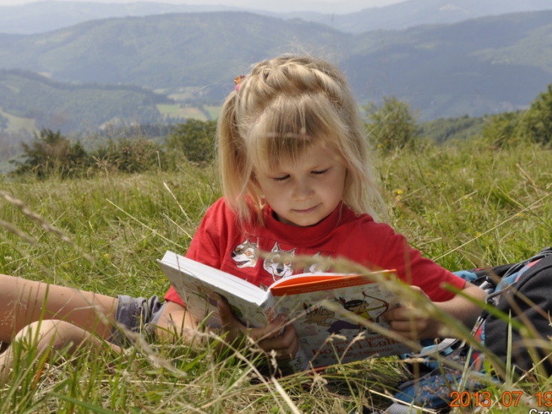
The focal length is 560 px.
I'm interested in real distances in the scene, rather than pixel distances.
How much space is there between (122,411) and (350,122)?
1162 mm

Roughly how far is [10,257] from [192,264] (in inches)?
48.5

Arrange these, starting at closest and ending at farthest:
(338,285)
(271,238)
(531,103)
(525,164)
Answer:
(338,285)
(271,238)
(525,164)
(531,103)

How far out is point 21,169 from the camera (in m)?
5.42

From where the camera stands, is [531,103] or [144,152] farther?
[531,103]

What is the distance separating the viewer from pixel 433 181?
3.51m

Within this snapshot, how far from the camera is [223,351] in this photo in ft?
5.16

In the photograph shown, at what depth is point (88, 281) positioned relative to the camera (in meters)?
2.33

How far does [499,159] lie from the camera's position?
4.25m

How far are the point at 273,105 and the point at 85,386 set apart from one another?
982 mm

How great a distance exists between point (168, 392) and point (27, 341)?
0.52 meters

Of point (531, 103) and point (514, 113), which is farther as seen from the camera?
point (514, 113)

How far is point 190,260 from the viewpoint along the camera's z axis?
1.56 m

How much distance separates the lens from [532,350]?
1.12 m

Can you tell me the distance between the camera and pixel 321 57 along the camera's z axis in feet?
6.63

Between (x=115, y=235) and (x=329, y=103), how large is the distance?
5.34 feet

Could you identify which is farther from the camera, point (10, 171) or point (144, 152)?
point (10, 171)

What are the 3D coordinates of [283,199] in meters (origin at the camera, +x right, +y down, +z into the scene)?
(0.02, -0.02, 1.76)

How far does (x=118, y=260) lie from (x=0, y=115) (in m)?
25.3

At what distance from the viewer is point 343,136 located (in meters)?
1.76

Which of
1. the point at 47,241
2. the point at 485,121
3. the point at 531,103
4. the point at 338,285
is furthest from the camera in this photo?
the point at 485,121

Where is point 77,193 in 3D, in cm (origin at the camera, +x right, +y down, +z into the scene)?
(-127, -9, 359)

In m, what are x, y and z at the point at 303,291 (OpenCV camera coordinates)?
(0.06, 0.20, 1.32)
